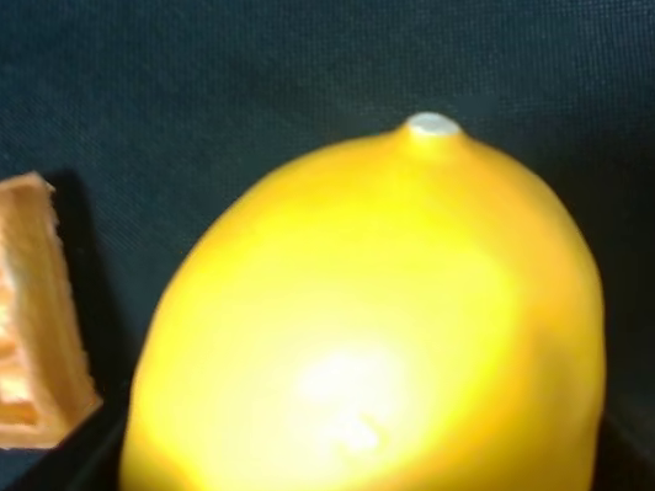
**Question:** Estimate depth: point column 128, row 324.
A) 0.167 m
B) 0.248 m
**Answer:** B

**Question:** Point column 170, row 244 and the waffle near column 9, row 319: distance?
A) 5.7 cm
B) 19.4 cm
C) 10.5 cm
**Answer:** A

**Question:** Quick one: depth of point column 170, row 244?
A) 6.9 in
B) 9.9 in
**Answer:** B

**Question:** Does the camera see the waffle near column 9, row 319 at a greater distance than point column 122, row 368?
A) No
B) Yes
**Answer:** A

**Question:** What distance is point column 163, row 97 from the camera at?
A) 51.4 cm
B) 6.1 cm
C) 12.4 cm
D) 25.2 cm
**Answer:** D

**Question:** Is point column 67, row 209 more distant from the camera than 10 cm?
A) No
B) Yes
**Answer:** B

